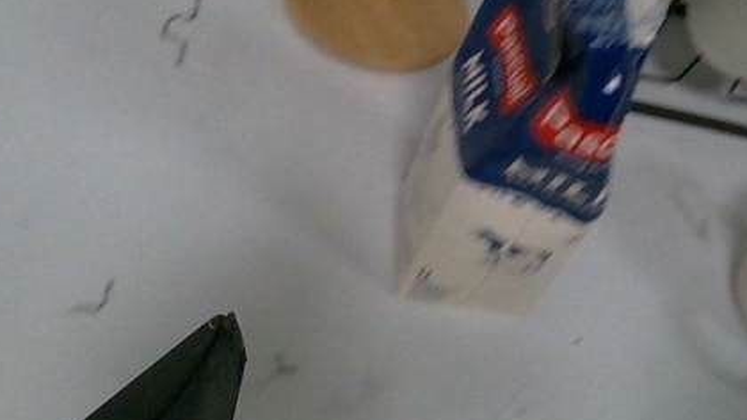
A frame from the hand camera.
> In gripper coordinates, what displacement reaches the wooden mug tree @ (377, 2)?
Left: 5.8 cm, down: 6.5 cm and forward: 37.6 cm
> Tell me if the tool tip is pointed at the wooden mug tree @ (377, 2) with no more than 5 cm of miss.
No
